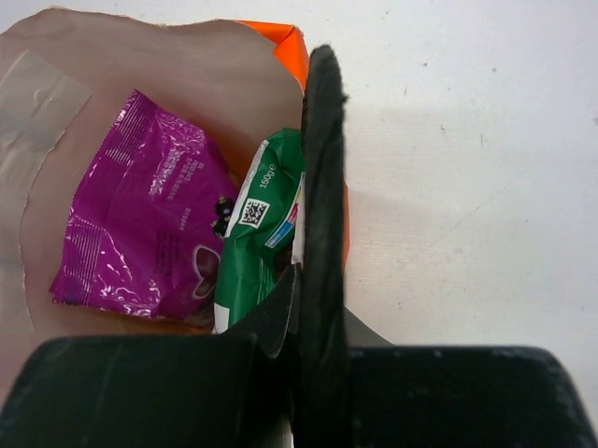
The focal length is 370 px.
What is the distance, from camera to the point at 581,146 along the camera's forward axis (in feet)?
1.255

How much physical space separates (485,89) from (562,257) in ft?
0.647

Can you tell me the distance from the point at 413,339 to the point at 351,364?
353 millimetres

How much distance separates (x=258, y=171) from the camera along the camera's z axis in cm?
20.2

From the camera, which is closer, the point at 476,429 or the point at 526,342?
the point at 476,429

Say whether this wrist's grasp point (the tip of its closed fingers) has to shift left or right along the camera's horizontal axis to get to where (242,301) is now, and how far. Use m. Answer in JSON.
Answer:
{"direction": "left", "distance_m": 0.031}

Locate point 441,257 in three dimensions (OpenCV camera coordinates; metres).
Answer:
(0.138, 0.028, 0.376)

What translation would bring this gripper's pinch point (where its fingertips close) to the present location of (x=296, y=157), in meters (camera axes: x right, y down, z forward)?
(-0.004, -0.058, 0.052)

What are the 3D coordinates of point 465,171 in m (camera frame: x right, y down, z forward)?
(0.170, -0.063, 0.390)

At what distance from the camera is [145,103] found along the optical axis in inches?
8.43

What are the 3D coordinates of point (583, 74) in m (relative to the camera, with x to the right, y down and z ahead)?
(0.303, -0.170, 0.397)

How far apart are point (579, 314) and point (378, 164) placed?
0.246m

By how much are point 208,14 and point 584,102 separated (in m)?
0.451

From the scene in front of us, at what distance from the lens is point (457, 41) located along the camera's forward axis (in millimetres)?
420

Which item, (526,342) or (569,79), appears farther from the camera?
(569,79)

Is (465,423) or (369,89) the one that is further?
(369,89)

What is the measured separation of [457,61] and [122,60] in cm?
36.3

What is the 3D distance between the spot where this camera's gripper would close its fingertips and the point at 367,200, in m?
0.260

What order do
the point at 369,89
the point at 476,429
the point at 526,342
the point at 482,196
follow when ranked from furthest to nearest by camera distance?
1. the point at 369,89
2. the point at 482,196
3. the point at 526,342
4. the point at 476,429

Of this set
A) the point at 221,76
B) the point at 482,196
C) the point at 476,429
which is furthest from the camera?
the point at 482,196

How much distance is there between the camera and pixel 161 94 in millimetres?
215

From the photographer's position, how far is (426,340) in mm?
362

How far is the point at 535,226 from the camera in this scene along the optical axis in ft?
1.221

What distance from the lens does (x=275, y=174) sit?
20.2cm

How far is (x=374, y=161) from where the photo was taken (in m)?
0.403

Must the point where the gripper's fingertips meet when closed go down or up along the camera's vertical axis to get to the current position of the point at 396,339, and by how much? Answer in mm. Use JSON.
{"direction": "down", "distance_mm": 91}

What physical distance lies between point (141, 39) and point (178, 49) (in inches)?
0.79
